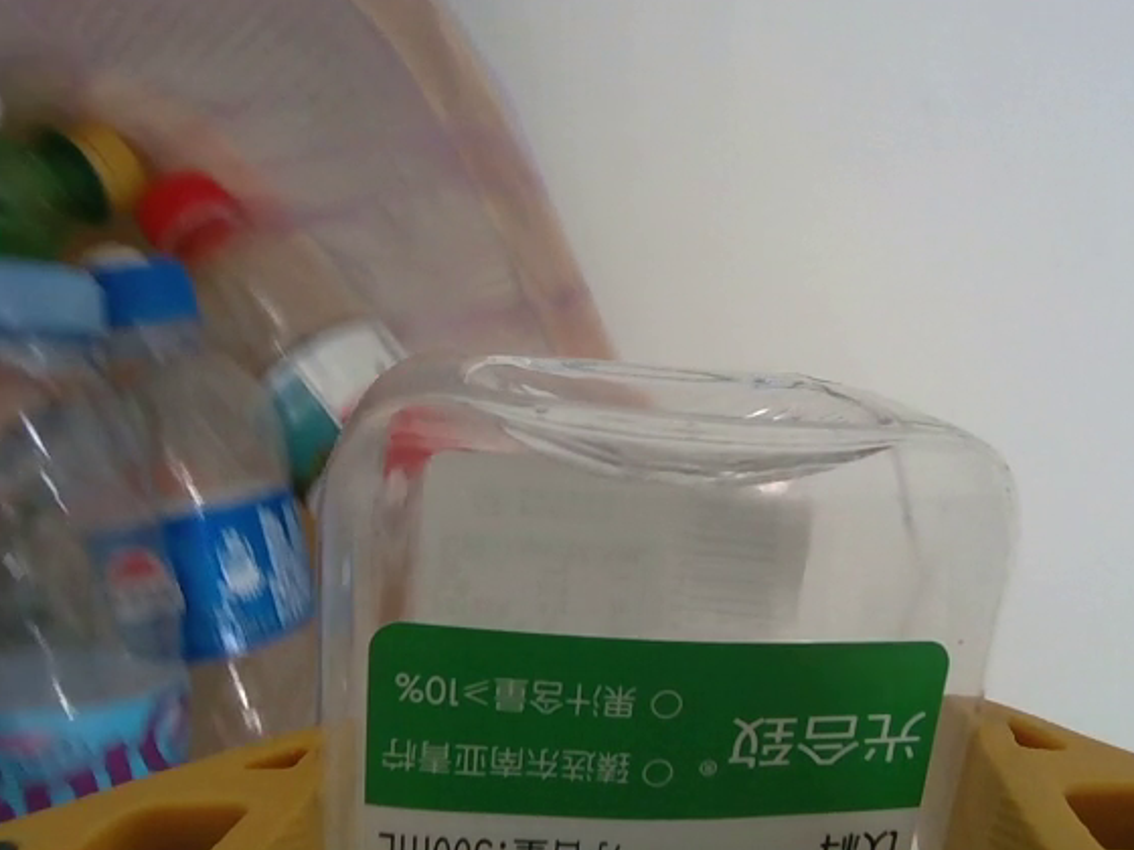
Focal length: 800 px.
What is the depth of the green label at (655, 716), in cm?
7.3
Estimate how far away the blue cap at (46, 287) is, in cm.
19.2
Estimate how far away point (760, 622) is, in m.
0.074
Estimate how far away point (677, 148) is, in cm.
50.4
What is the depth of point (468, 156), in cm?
26.4
